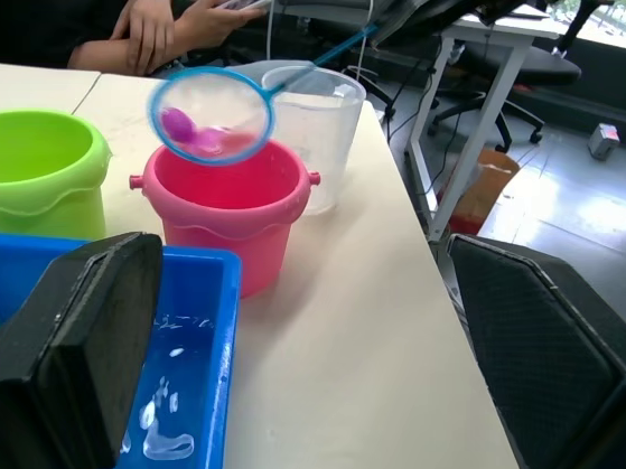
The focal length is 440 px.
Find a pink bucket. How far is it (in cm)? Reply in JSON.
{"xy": [250, 217], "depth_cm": 26.2}
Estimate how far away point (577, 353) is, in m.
0.06
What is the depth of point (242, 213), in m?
0.26
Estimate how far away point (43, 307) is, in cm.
6.1
